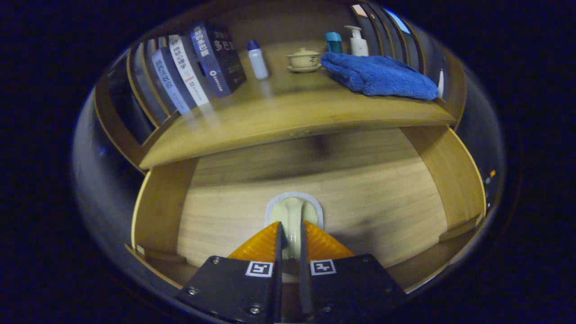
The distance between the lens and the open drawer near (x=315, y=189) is 0.229m.
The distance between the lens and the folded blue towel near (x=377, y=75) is 0.124m.
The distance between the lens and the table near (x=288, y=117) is 0.148m.
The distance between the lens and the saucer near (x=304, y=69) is 0.259m.
